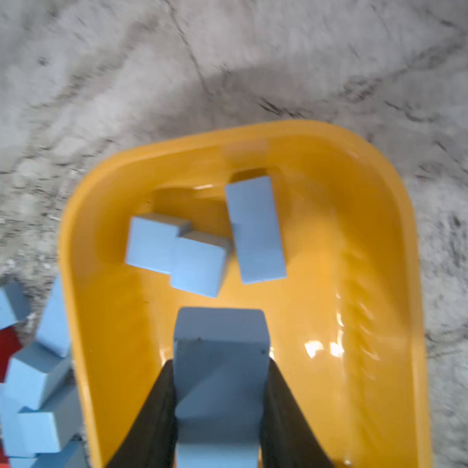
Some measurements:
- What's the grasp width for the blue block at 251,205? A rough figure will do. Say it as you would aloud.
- Three centimetres.
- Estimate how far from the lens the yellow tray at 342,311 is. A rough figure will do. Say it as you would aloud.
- Seventeen centimetres.
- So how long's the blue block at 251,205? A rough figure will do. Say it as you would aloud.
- Six centimetres.
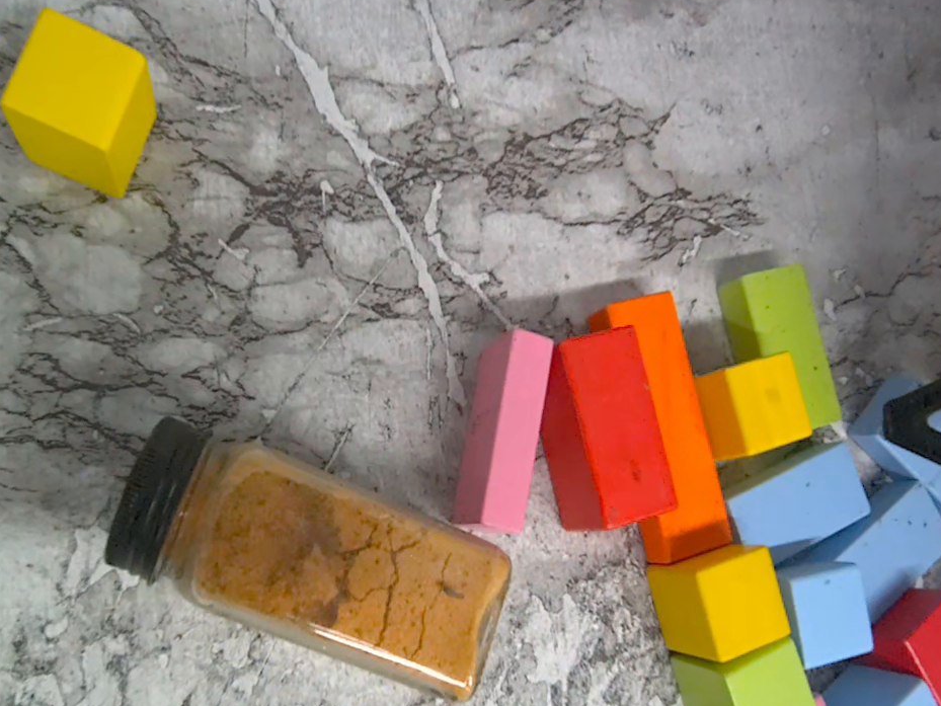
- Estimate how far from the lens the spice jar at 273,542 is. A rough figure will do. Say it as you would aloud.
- Seventeen centimetres.
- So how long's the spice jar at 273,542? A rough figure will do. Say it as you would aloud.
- Ten centimetres.
